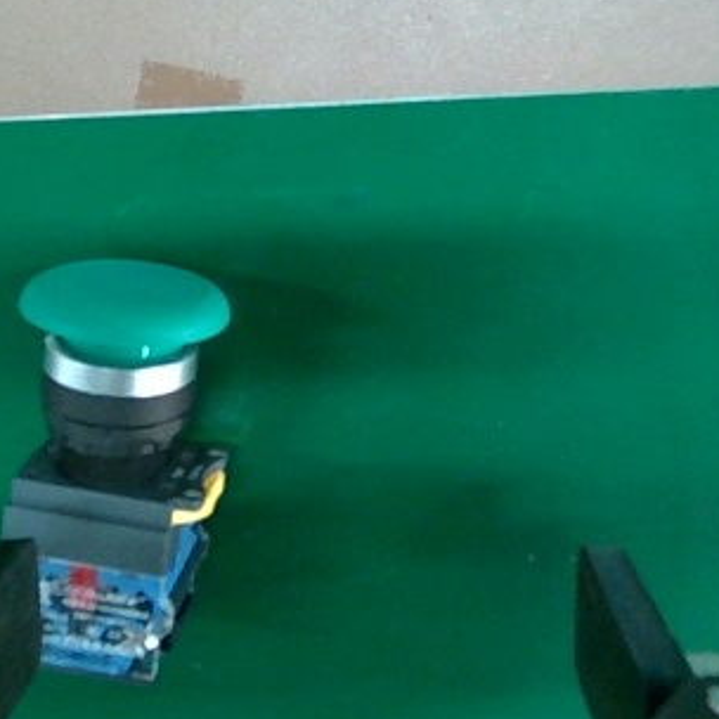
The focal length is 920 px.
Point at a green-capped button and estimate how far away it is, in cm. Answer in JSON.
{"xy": [121, 313], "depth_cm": 17.5}
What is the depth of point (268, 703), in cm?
20.3
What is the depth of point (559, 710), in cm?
20.0
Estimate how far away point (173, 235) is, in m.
0.191
